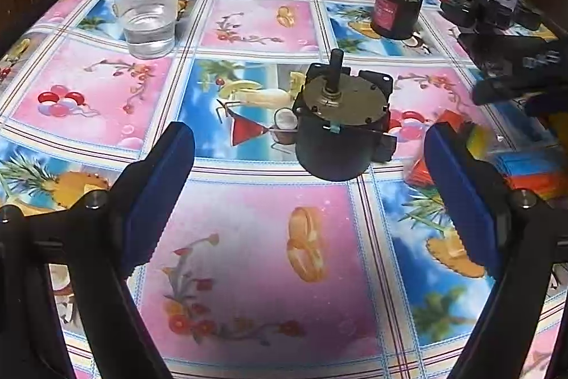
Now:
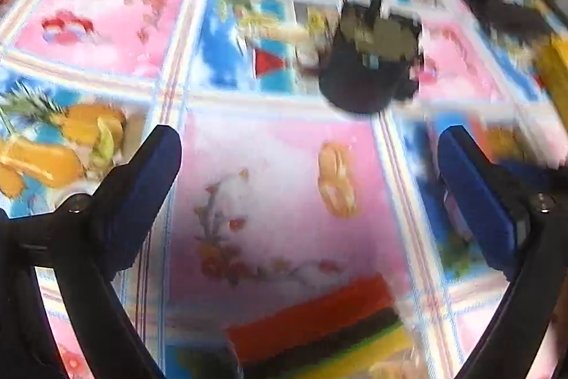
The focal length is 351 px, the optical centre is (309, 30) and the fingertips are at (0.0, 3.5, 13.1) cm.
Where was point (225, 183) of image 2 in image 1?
[195, 247]
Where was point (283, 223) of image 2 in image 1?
[249, 285]
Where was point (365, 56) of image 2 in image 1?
[327, 121]
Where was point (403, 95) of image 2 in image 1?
[382, 154]
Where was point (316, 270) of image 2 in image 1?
[279, 331]
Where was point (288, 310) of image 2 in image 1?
[249, 368]
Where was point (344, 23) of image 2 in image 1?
[308, 89]
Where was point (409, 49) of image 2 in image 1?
[377, 110]
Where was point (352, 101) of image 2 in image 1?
[324, 165]
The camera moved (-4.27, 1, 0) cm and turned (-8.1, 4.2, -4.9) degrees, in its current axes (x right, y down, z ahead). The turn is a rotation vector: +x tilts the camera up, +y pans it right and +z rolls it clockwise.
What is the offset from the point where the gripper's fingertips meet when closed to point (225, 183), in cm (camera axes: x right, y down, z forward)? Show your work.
In image 1: (195, 247)
Lens distortion: too large to triangulate
Estimated depth ~ 18.3 cm
Right of the camera ~ -4.8 cm
Down from the camera ~ 8.7 cm
From the fingertips = (right, down, depth) - fingertips = (-4.8, 8.7, 18.3) - (0.0, 3.5, 13.1) = (-4.8, 5.2, 5.2) cm
Would the fingertips close on that exact spot? no
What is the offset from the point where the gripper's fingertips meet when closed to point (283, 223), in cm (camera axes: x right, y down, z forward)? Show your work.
In image 1: (249, 285)
Lens distortion: too large to triangulate
Estimated depth ~ 17.2 cm
Right of the camera ~ -1.5 cm
Down from the camera ~ 10.6 cm
From the fingertips = (right, down, depth) - fingertips = (-1.5, 10.6, 17.2) - (0.0, 3.5, 13.1) = (-1.5, 7.1, 4.1) cm
Would the fingertips close on that exact spot? no
